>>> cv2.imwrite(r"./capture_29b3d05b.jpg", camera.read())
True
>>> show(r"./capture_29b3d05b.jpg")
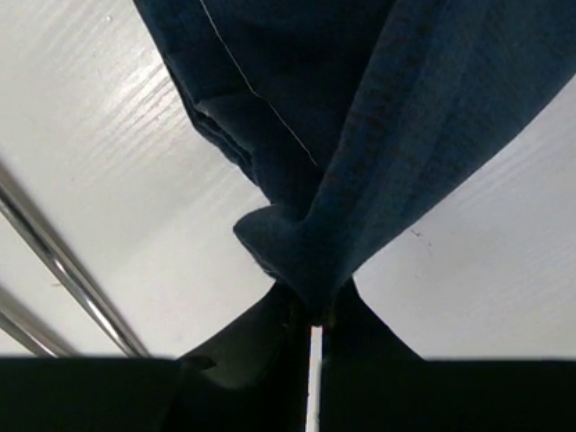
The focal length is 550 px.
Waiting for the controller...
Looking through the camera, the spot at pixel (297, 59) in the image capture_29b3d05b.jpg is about 7.1 inches away.
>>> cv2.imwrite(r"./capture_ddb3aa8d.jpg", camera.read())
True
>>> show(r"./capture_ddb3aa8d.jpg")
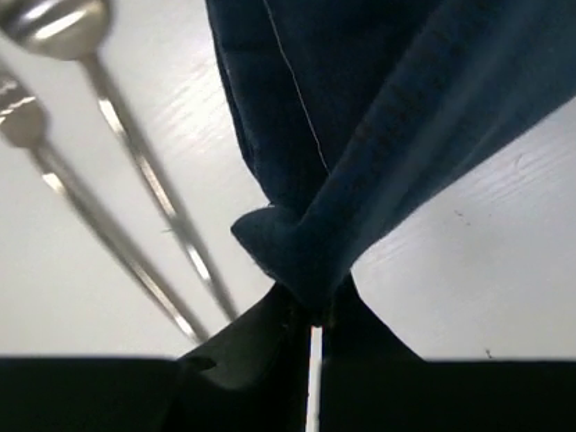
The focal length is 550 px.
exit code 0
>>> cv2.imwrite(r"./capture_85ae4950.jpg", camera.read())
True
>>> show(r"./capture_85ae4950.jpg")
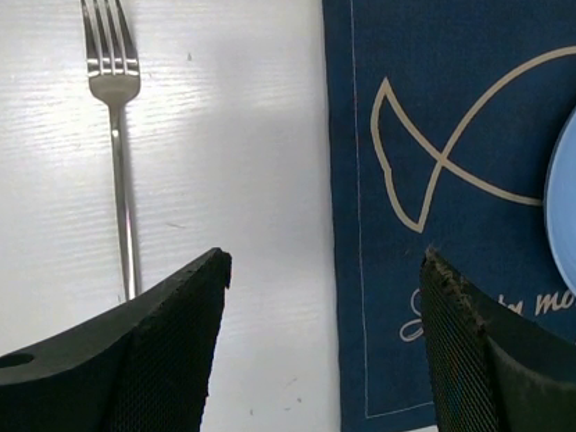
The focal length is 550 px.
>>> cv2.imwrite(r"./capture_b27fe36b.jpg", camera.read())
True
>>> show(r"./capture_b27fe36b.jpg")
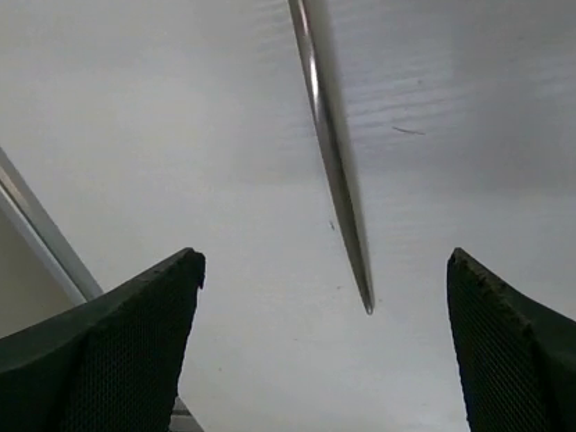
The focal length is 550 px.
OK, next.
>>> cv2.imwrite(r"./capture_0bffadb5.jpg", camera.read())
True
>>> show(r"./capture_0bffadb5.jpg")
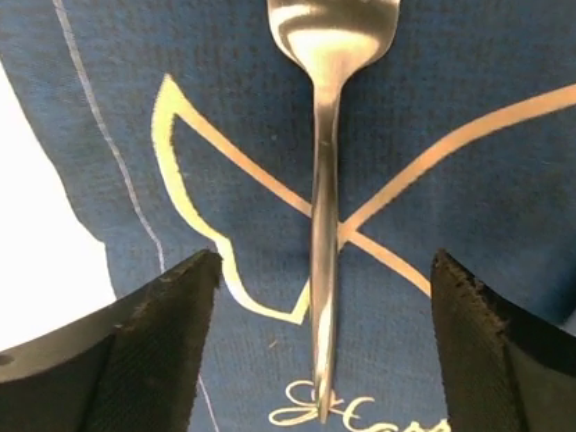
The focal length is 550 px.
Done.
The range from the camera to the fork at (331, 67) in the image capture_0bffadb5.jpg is 4.5 inches.
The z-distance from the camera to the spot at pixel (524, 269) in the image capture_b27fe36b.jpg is 8.4 inches.
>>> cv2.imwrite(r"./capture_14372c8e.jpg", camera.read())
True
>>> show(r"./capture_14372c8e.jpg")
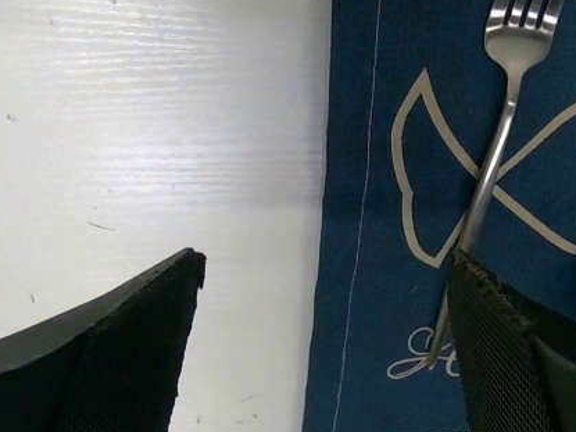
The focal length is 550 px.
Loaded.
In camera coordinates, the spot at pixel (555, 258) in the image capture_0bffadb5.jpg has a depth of 5.7 inches.
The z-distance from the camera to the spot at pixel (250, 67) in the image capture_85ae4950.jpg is 12.4 inches.
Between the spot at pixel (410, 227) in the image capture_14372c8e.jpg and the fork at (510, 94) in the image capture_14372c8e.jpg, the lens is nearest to the fork at (510, 94) in the image capture_14372c8e.jpg.
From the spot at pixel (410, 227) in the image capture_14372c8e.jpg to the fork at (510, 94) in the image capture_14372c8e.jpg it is 2.8 inches.
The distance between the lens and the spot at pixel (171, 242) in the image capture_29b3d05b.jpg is 8.8 inches.
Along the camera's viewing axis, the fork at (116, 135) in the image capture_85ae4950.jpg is 12.4 inches out.
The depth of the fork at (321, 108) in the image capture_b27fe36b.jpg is 7.4 inches.
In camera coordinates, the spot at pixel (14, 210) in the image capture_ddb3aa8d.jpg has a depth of 11.7 inches.
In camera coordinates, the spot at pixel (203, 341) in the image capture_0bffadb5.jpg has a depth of 5.5 inches.
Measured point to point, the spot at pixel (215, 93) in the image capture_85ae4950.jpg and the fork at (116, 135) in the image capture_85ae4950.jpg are 2.3 inches apart.
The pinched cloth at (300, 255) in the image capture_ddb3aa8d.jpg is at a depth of 5.2 inches.
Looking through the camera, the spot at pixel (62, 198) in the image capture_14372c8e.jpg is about 9.4 inches away.
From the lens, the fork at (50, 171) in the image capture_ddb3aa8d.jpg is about 11.2 inches away.
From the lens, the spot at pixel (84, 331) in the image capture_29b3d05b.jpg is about 9.7 inches away.
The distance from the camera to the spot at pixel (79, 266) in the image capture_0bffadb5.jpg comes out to 7.4 inches.
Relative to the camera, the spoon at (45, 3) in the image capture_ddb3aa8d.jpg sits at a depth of 9.1 inches.
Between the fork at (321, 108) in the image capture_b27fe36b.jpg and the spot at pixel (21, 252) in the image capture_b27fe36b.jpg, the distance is 8.1 inches.
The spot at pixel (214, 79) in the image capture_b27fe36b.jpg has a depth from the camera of 7.6 inches.
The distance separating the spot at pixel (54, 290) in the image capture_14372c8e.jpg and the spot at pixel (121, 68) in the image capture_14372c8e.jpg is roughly 4.6 inches.
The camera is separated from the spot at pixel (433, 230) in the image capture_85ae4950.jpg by 13.8 inches.
